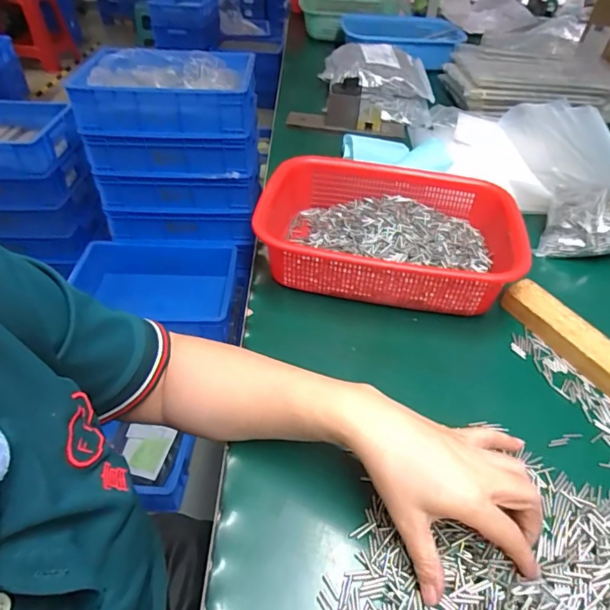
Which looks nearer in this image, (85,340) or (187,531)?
(85,340)

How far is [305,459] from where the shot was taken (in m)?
0.38

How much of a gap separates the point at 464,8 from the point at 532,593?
170.9 cm

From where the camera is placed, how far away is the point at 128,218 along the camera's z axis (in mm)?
1258

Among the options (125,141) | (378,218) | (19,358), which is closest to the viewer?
(19,358)

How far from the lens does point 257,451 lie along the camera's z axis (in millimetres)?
381

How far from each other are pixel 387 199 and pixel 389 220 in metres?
0.07

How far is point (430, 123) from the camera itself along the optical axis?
85.8cm

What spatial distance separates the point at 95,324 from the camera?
330 mm

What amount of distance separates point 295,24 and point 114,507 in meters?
1.45

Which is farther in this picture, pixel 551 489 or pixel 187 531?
pixel 187 531

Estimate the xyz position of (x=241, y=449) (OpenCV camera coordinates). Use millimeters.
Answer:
(-52, 119, 379)

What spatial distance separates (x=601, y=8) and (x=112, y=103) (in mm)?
1092

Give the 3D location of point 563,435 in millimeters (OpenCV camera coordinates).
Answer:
(225, 113, 398)

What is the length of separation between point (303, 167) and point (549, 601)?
1.637ft

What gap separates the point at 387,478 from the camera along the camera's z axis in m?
0.30

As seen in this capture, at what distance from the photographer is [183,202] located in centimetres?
123.5

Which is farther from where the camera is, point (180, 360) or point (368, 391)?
point (180, 360)

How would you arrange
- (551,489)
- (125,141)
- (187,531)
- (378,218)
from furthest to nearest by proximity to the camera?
(125,141)
(378,218)
(187,531)
(551,489)

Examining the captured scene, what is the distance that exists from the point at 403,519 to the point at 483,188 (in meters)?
0.43

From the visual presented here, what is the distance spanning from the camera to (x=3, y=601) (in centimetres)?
20.7

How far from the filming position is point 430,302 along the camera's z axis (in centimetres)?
49.2

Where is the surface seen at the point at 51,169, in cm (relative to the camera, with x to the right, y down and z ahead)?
(-73.6, -39.4, 137.5)
